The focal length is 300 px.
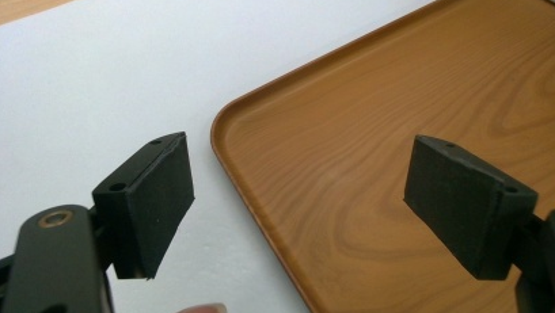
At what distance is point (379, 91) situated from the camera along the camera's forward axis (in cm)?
23.6

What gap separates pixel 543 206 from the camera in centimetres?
18.6

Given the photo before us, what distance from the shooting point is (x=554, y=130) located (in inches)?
8.35

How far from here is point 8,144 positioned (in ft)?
0.743

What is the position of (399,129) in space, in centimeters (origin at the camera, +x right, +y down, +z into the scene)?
(9.1, -2.0, 21.8)

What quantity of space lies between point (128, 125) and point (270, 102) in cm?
11.4

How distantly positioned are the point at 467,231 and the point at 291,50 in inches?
8.75

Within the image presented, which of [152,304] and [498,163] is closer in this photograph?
[152,304]

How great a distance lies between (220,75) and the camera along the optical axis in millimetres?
254

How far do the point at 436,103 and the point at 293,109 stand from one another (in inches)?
4.37

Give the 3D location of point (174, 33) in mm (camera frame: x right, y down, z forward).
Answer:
(-99, -118, 282)

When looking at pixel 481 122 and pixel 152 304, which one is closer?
pixel 152 304

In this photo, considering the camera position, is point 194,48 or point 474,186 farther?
point 194,48

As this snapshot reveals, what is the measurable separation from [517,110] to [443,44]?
0.083 m

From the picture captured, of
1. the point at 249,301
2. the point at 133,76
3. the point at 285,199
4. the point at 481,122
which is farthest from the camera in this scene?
the point at 133,76

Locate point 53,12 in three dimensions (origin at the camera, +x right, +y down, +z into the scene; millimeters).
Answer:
(-229, -147, 302)

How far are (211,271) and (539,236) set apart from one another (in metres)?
0.158

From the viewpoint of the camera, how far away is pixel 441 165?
0.295 ft

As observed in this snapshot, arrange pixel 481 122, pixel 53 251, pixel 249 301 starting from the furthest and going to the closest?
pixel 481 122
pixel 249 301
pixel 53 251

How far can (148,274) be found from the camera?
0.078 meters

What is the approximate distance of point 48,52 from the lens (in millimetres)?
275

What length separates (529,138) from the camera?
0.210 meters
